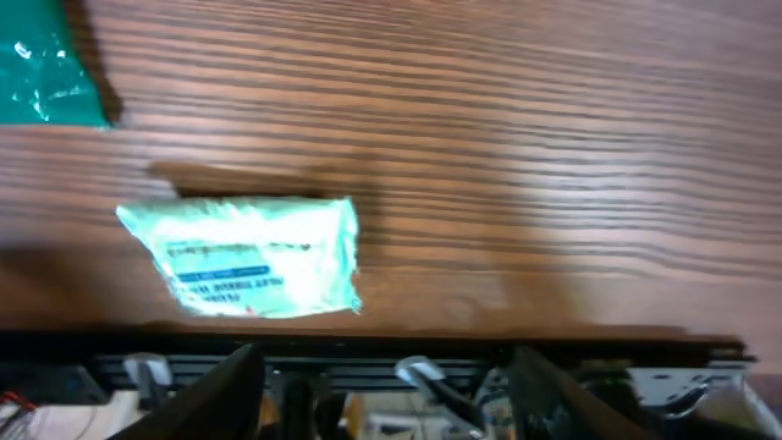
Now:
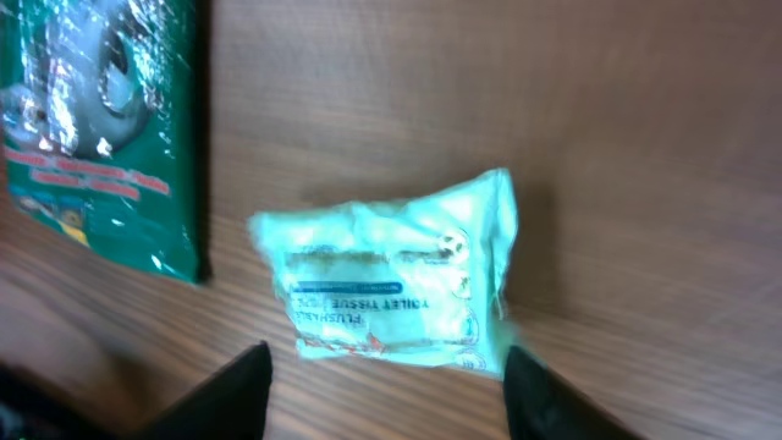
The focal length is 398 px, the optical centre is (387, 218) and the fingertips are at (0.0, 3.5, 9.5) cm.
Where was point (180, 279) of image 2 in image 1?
[77, 124]
